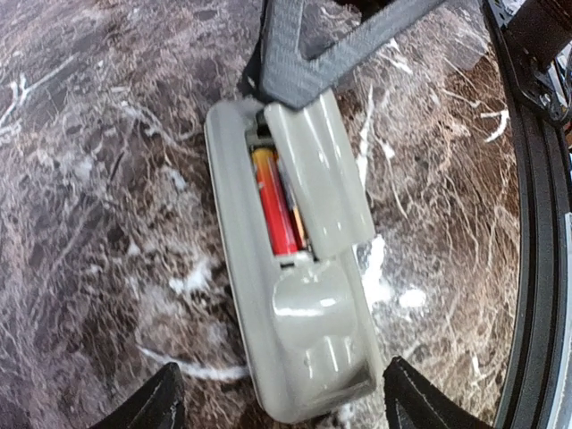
Moving forward 0.045 m along where it's aimed, does the hand stay short of the battery at 282,240? Return a boolean. -> false
If the jaws kept going straight ahead, would they pass within 0.016 m of the battery at 282,240? Return a boolean. -> false
